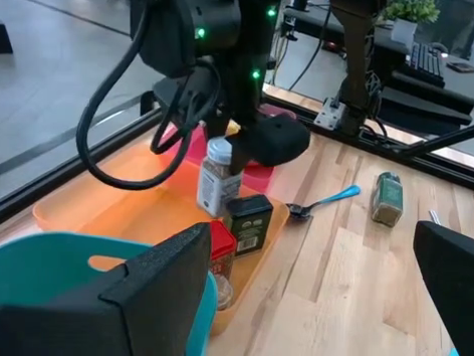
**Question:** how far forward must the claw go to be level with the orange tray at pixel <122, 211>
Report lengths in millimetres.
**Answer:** 321 millimetres

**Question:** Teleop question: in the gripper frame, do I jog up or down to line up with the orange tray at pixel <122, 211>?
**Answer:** down

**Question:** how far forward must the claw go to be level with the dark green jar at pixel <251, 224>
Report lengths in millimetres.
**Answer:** 274 millimetres

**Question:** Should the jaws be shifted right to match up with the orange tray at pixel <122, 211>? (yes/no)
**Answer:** no

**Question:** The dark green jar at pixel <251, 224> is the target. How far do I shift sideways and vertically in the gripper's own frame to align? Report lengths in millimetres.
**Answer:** 54 millimetres left, 143 millimetres down

